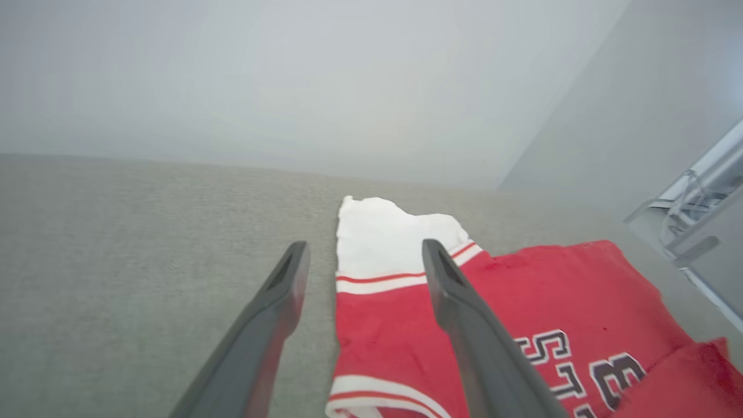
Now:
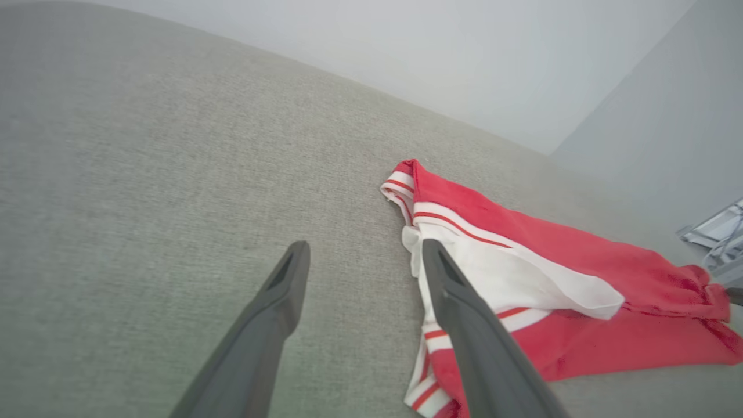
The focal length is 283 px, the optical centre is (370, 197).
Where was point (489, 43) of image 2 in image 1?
[422, 93]
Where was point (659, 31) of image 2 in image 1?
[586, 48]
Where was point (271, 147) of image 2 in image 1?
[156, 391]
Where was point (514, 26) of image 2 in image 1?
[444, 72]
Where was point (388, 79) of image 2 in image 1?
[322, 147]
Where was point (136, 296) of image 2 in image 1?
out of view
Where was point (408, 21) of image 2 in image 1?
[331, 87]
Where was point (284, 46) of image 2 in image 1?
[193, 137]
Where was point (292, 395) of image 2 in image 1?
out of view
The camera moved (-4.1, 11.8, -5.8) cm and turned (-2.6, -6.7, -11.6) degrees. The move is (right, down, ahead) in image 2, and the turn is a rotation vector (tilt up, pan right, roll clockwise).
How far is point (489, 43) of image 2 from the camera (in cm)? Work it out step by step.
Same point in image 1: (422, 93)
Lens distortion: small
Corrected for the turn = (422, 93) rotated by (2.6, 6.7, 11.6) degrees = (481, 91)
Disparity in y = 91 - 43 = 48 px
Pixels from centre = 91 - 197 = -106 px
Depth = (focal length × move down - pixels from centre × move ahead) / disparity = (283 × 11.8 - (-106) × (-5.8)) / 48 = (3339.4 - 614.8) / 48 = 2724.6 / 48 = 56.8 cm
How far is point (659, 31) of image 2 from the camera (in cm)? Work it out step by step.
Same point in image 1: (586, 48)
Lens distortion: too large to triangulate
Depth ≈ 55.0 cm
